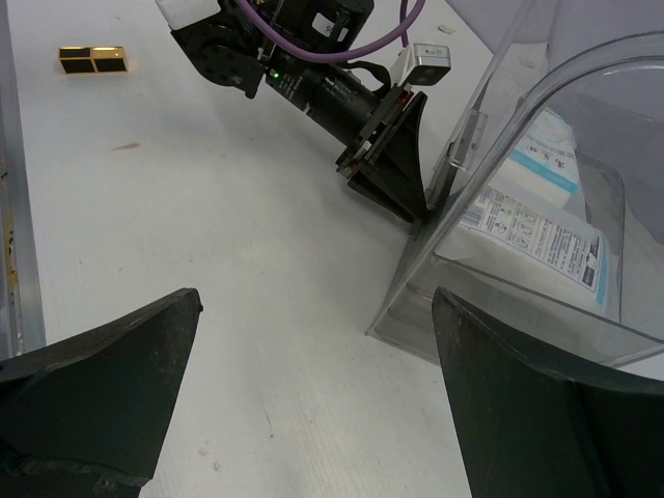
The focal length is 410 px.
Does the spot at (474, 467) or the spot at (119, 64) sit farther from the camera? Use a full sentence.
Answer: In this photo, of the spot at (474, 467) and the spot at (119, 64), the more distant one is the spot at (119, 64).
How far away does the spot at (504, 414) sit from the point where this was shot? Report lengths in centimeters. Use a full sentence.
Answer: From the lens, the spot at (504, 414) is about 9.1 cm away.
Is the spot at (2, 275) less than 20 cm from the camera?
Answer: no
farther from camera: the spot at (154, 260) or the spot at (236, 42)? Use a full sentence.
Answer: Between the spot at (154, 260) and the spot at (236, 42), the greater distance from the camera belongs to the spot at (154, 260).
